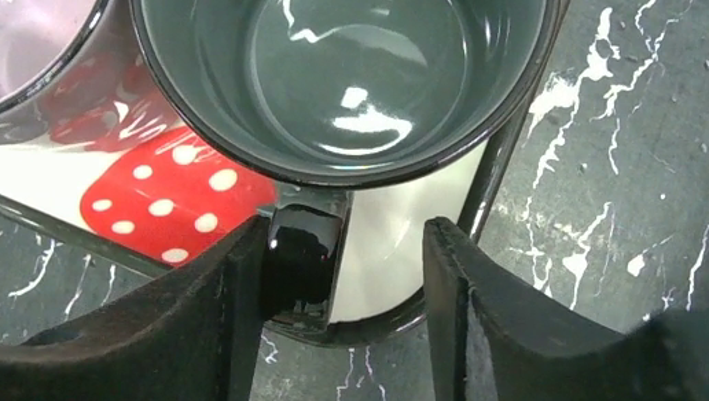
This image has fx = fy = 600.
The depth of the point at [356, 256] exceeds that of the point at [260, 258] by 7.3 cm.
As far as I can tell, the point at [623, 116] is 20.6 cm from the camera.
Of the two, the point at [190, 335] and the point at [697, 164], the farther is the point at [697, 164].
